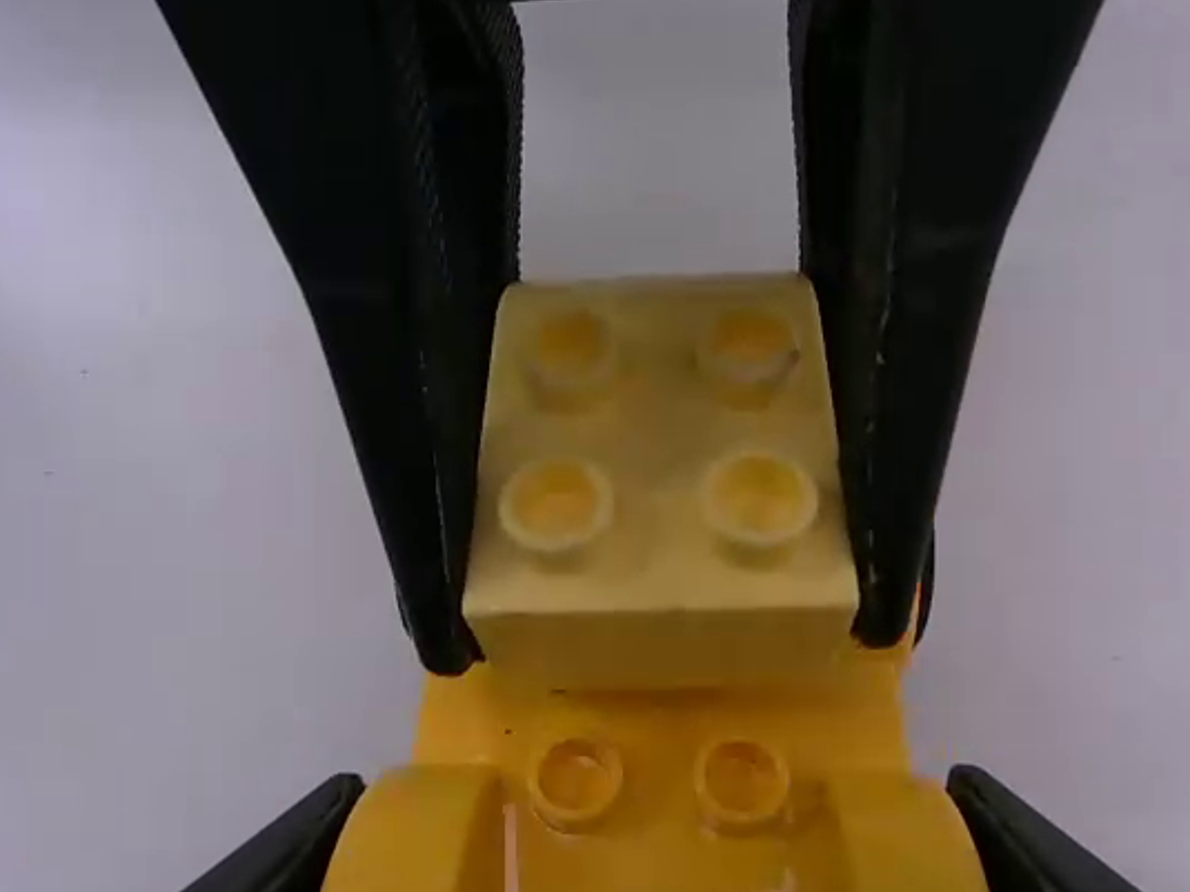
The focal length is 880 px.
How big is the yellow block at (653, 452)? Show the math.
Real size: about 4.1 cm
Endpoints: (647, 280), (663, 685)
Size in the image = sqrt((663 - 647)^2 + (685 - 280)^2) = 405 px
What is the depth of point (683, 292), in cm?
8.9
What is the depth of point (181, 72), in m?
0.21
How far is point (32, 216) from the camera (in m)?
0.17
